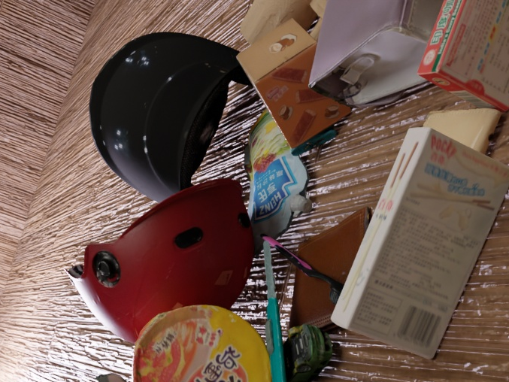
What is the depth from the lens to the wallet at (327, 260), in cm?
65.5
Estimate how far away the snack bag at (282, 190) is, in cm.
83.0
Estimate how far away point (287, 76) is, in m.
0.728
